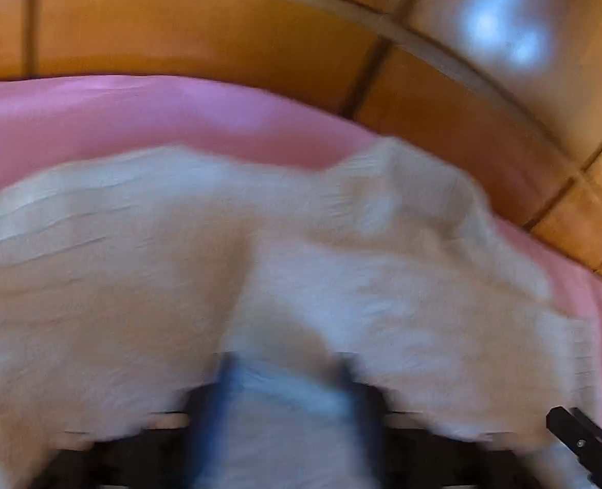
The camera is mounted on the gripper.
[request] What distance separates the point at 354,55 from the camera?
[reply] ~27.8 cm
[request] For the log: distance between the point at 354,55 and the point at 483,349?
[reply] ~28.5 cm
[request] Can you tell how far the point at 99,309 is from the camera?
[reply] ~11.3 cm
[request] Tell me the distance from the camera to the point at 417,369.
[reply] ~13.2 cm
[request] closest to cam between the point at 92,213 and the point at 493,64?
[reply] the point at 92,213
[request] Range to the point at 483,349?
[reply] ~15.4 cm
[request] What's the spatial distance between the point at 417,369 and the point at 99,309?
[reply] ~14.6 cm
